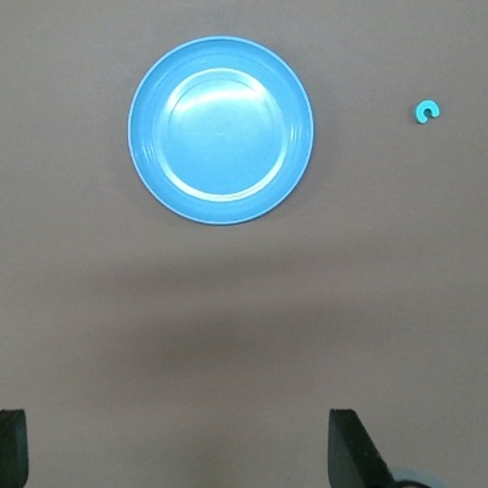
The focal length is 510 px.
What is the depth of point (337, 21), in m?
0.545
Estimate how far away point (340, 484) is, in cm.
13.2
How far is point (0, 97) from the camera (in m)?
0.567
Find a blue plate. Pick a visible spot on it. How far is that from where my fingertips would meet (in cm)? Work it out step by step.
Where the fingertips would meet: pixel (179, 420), depth ≈ 16.4 cm
Blue plate: pixel (221, 121), depth ≈ 56.1 cm
Forward = object depth - fingertip depth = 56.1 - 16.4 = 39.7 cm
Right of the fingertips ≈ 2.1 cm
Down from the fingertips ≈ -17.8 cm
Distance = √(forward² + right² + down²) = √(39.7² + 2.1² + (-17.8)²) = 43.6 cm
